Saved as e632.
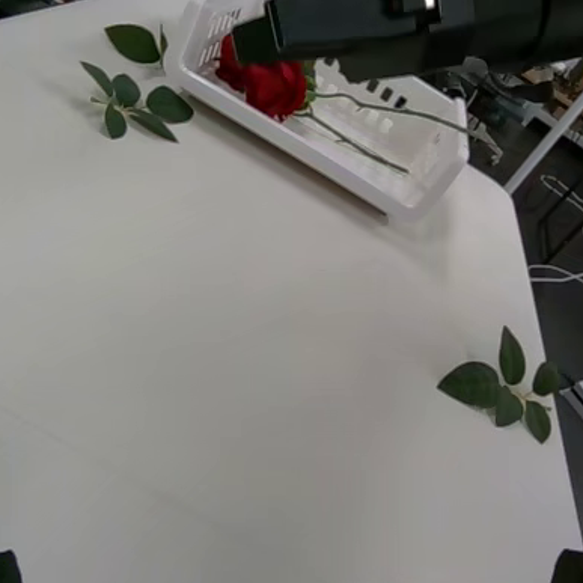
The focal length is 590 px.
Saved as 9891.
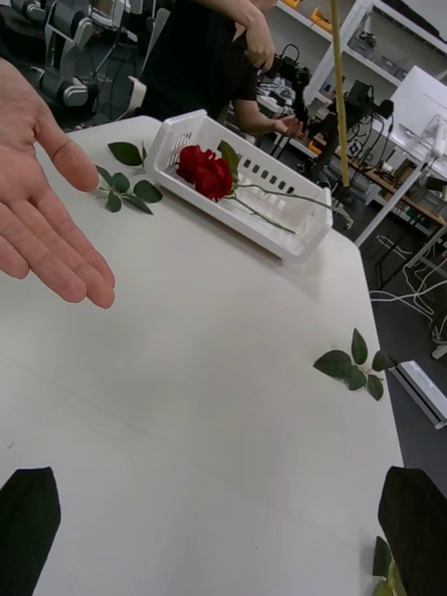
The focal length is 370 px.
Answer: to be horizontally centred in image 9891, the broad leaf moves right.
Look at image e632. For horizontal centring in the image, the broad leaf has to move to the right.
